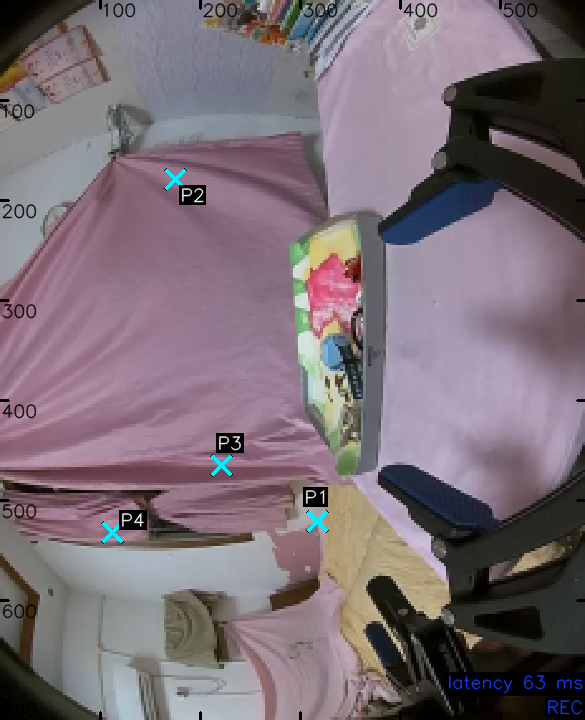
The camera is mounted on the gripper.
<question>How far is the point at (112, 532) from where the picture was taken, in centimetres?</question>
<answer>124.6</answer>
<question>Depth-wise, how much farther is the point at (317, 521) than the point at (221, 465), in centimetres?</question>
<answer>54.7</answer>
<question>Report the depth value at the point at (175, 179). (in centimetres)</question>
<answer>93.9</answer>
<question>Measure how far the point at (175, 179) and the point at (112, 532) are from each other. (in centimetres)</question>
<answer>201.7</answer>
